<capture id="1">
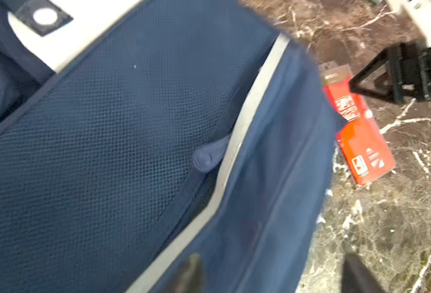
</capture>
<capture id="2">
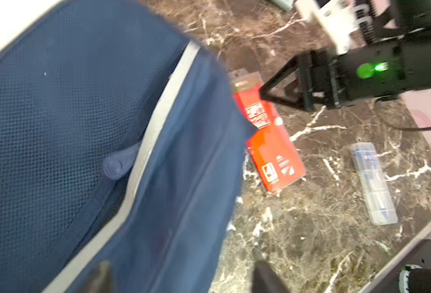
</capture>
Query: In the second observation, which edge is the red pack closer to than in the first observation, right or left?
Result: Left
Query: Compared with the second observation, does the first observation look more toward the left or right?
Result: Left
